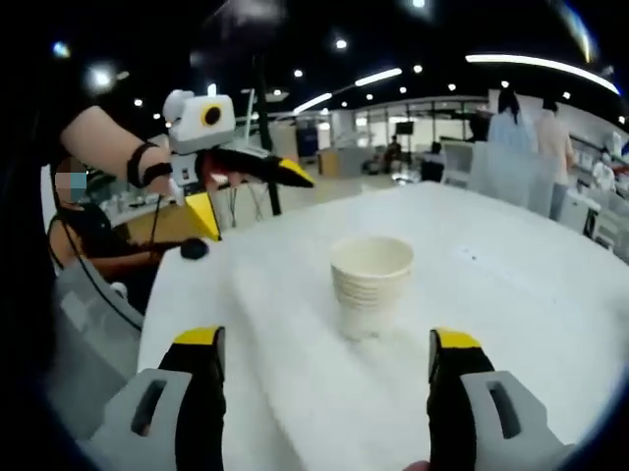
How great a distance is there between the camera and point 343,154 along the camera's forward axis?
4920 millimetres

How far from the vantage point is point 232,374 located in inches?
7.04

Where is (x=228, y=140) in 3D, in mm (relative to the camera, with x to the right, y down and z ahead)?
(-121, -123, 221)

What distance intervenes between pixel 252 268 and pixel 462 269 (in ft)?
1.281

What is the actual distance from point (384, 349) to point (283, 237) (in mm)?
358

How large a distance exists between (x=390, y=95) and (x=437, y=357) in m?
6.319

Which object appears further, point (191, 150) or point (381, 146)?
point (381, 146)

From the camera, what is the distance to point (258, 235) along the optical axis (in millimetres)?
517

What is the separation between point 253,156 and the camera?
8.90 inches

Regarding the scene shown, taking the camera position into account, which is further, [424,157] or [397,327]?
[424,157]

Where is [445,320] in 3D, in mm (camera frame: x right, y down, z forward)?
(155, 105, 223)

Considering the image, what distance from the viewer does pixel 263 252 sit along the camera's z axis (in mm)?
435

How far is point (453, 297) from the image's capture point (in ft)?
0.839

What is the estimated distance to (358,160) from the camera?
5104 mm

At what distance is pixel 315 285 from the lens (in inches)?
12.71

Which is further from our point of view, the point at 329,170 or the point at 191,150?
the point at 329,170

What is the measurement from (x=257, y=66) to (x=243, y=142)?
0.577 m
